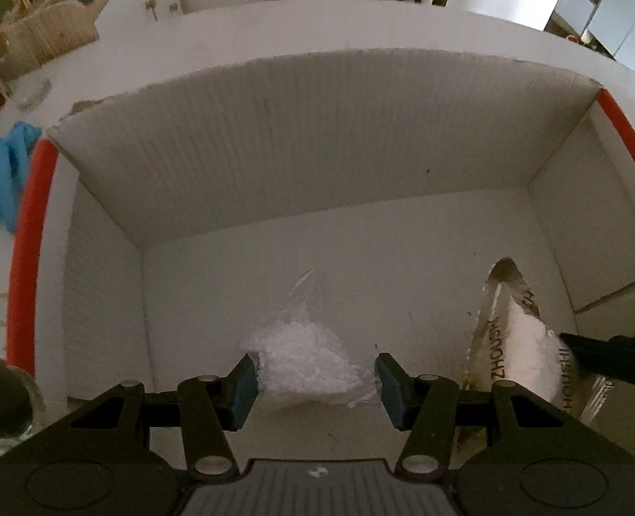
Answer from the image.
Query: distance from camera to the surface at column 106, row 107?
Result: 11.0 cm
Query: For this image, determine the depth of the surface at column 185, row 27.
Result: 29.9 cm
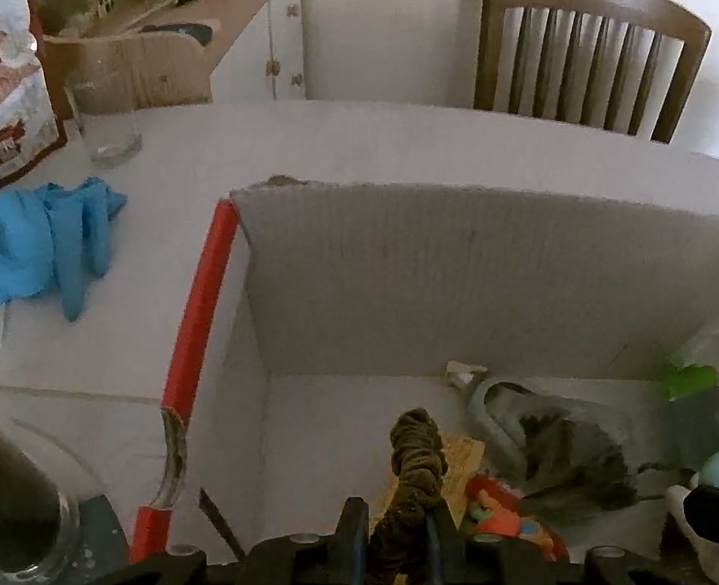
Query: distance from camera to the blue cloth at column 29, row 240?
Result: 30.3 cm
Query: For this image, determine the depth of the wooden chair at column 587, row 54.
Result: 95.3 cm
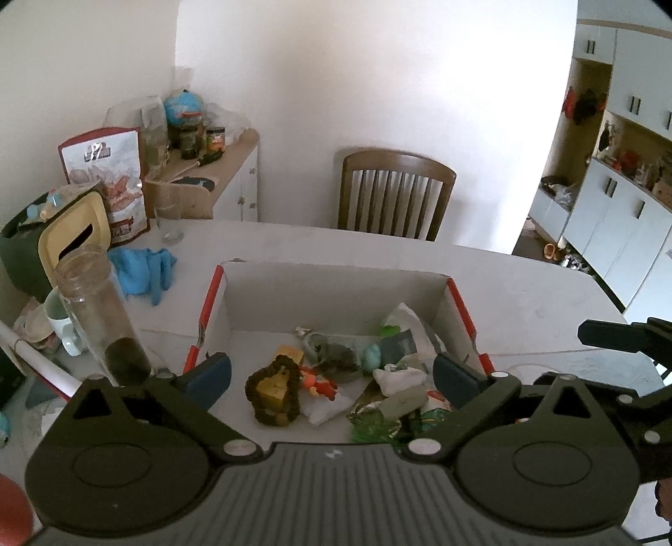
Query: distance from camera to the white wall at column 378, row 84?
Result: 98.6 cm
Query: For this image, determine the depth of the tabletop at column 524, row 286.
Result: 56.2 cm
